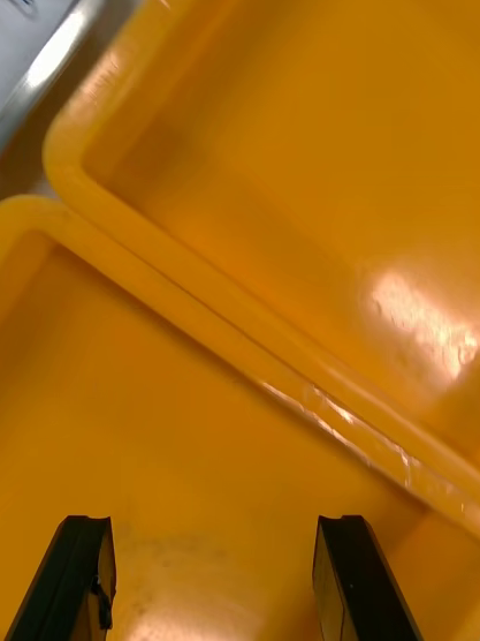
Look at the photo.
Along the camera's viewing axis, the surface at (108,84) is 18.5 cm out.
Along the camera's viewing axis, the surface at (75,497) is 27.8 cm out.
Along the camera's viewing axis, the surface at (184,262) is 20.5 cm out.
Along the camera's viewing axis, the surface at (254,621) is 31.4 cm out.
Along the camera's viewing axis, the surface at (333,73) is 26.5 cm out.
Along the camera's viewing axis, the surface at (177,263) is 20.4 cm out.
